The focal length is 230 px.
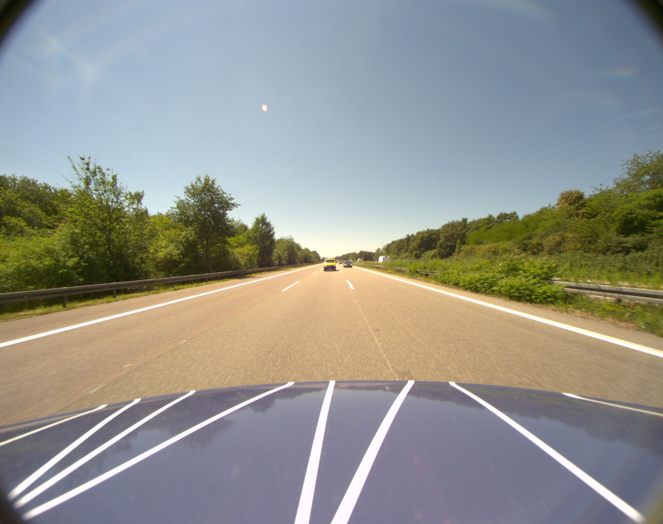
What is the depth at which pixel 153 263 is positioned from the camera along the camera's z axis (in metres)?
21.4

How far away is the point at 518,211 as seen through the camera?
220 ft

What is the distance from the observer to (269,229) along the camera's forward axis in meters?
47.6

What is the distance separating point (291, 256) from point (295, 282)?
5335 cm

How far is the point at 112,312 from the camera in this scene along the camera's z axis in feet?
28.0

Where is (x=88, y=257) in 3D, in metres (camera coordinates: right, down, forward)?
(-13.07, -0.36, 12.46)

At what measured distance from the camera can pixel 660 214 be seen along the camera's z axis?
73.8 feet

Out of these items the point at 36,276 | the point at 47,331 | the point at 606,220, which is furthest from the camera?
the point at 606,220

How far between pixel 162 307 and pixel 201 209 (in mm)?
18868

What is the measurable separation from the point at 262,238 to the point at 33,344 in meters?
40.1

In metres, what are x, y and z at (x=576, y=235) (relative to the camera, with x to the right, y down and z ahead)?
(32.24, -3.91, 30.75)

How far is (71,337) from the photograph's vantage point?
18.2 ft

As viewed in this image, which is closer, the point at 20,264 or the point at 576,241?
the point at 20,264

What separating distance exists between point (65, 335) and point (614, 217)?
44.3m

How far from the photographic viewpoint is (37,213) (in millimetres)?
21779

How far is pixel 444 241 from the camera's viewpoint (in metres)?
64.6

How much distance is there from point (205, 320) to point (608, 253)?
129 ft

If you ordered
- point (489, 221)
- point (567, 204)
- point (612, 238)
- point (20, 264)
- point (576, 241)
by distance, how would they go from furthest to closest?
point (489, 221)
point (567, 204)
point (576, 241)
point (612, 238)
point (20, 264)

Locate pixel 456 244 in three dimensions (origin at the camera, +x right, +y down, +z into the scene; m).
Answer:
(33.28, -5.43, 62.44)

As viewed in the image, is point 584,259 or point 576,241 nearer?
point 584,259

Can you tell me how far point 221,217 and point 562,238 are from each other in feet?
145

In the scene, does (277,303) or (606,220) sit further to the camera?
(606,220)

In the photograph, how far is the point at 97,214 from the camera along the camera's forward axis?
1412 centimetres
